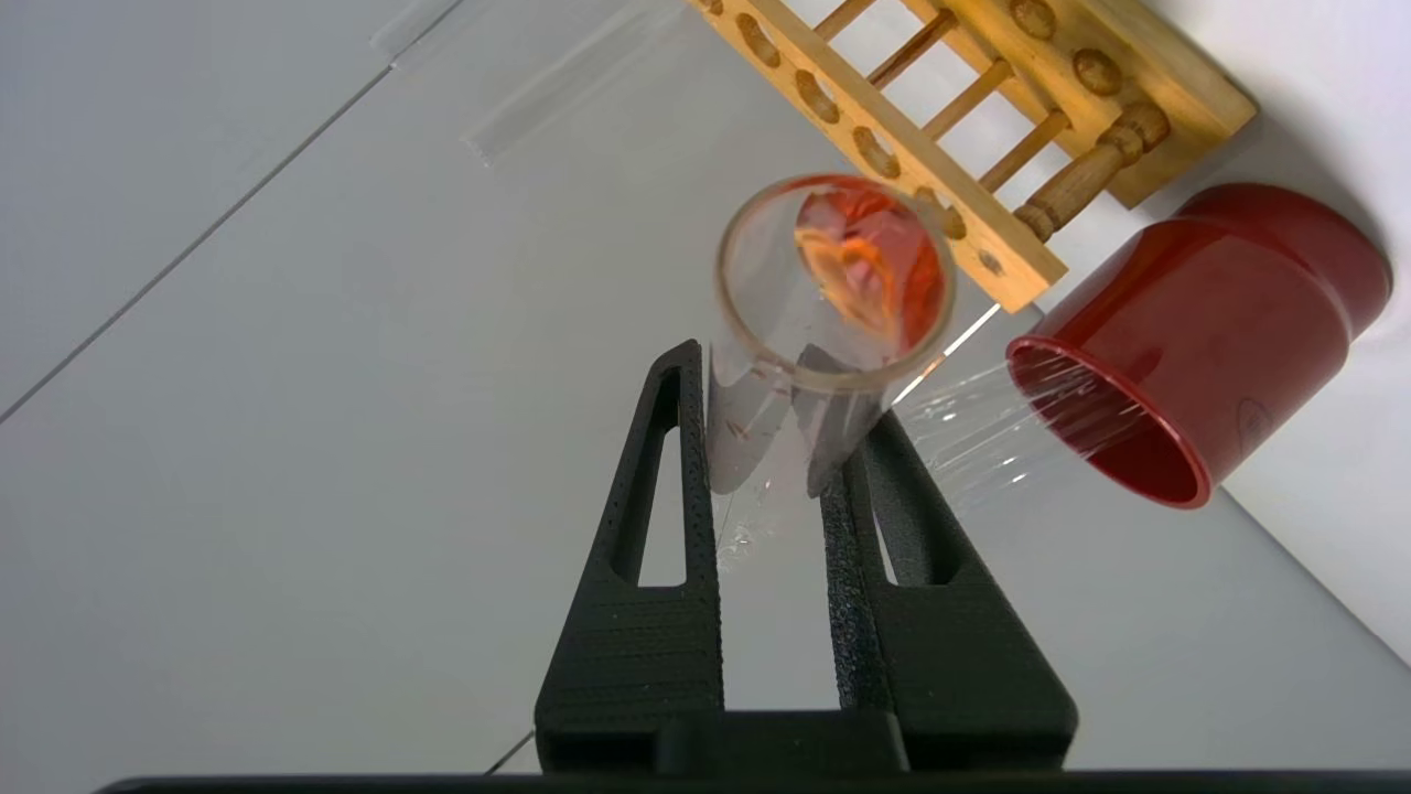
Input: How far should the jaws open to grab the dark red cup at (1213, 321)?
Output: 0.075 m.
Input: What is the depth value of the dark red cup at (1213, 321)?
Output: 0.221 m.
